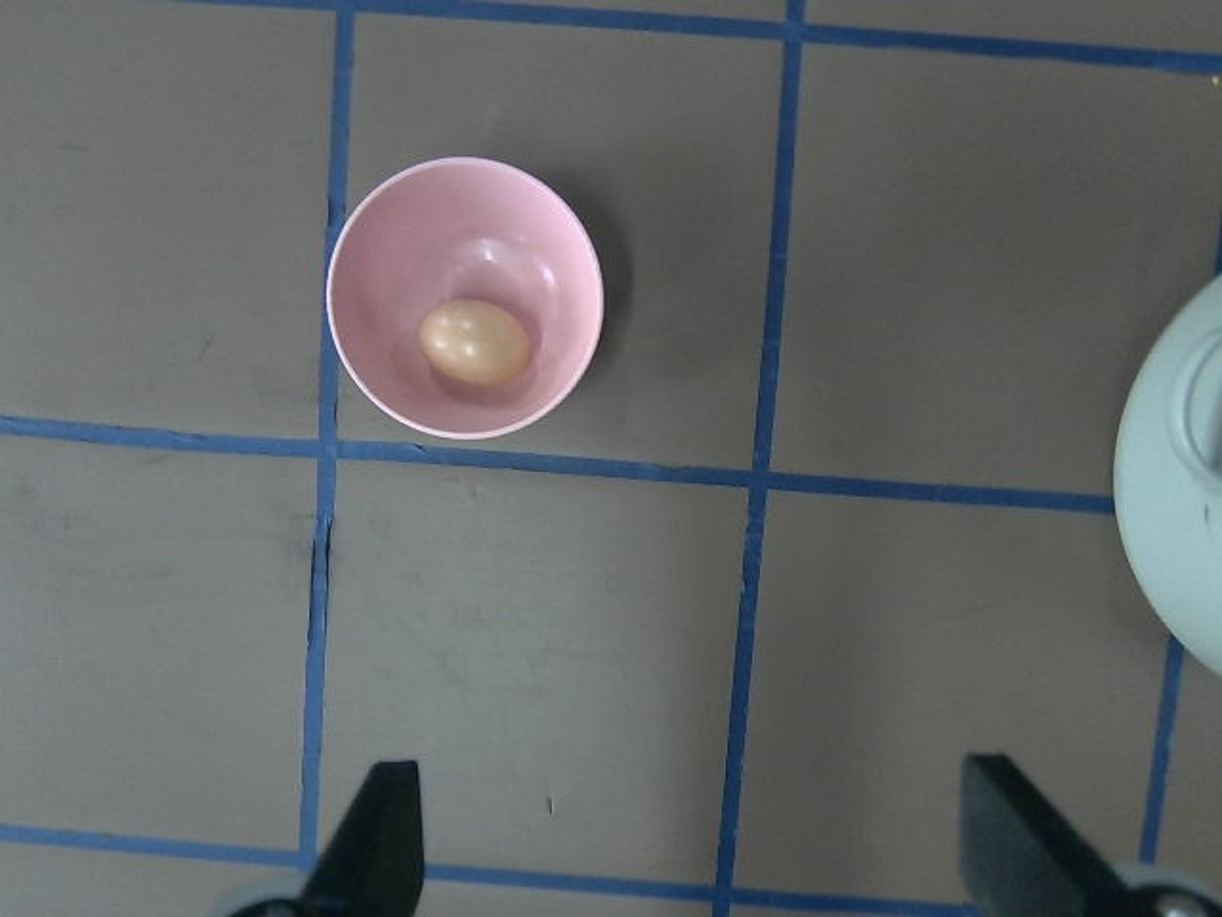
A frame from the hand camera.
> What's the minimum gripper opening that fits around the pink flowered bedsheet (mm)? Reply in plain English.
I don't see a pink flowered bedsheet.
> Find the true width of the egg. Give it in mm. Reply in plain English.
Looks like 57 mm.
